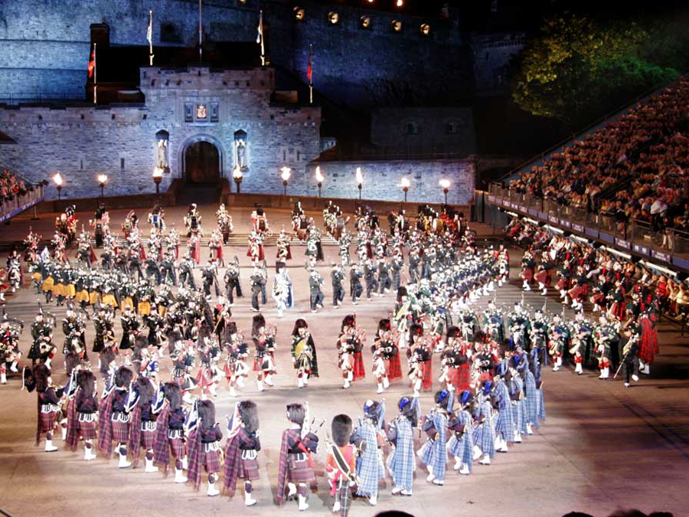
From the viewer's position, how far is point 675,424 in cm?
1824

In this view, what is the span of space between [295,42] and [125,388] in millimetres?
49755

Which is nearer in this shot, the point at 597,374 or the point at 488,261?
the point at 597,374

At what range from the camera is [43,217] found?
152ft

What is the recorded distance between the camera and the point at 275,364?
2163 cm

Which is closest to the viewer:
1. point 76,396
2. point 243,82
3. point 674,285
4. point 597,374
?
point 76,396

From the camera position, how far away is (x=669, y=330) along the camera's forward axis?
26011mm

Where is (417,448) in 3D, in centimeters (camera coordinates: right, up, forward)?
(126, -326, 1679)

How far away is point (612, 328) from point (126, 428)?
439 inches

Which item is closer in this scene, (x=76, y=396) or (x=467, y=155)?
(x=76, y=396)

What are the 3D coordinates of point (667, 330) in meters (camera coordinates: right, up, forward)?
(8.54, -1.91, 25.99)

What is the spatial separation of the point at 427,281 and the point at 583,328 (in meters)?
5.62

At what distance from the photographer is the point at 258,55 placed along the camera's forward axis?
195 ft

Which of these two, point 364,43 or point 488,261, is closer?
point 488,261

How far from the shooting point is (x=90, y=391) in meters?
16.3

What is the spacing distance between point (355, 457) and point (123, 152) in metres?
43.3

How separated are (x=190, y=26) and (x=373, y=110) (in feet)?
41.3

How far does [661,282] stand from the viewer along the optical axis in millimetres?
27296

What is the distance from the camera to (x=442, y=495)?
14749mm

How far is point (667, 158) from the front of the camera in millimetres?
31341

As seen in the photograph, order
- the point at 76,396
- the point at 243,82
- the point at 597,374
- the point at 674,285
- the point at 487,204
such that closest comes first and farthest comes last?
the point at 76,396, the point at 597,374, the point at 674,285, the point at 487,204, the point at 243,82

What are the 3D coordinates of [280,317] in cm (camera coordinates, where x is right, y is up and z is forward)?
(-178, -164, 2716)

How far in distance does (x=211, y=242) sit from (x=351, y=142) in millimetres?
24995
